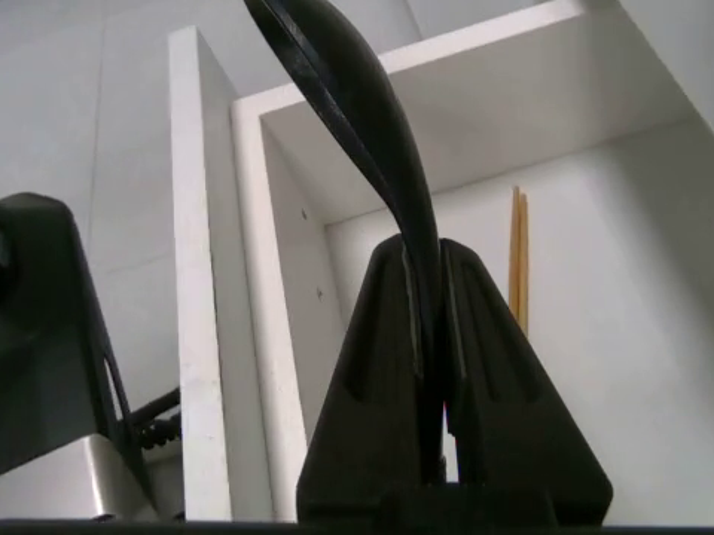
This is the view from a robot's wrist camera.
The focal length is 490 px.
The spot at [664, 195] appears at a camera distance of 0.337 m.
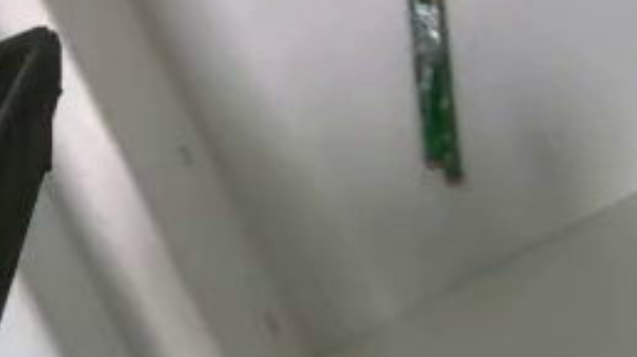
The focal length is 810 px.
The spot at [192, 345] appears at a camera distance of 0.201 m.
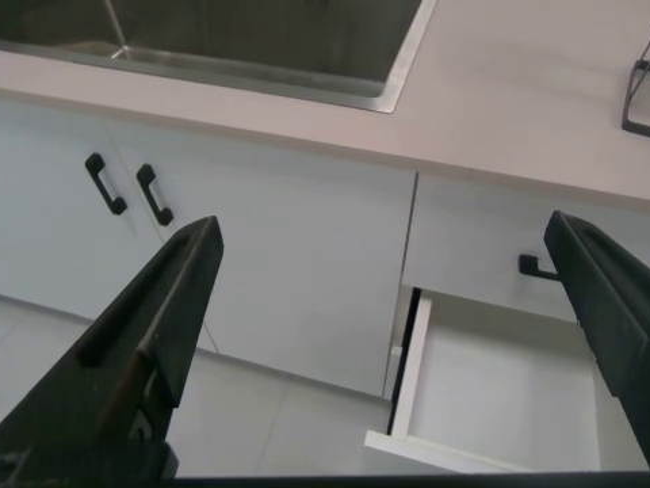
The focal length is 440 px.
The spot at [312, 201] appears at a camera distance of 0.490 m.
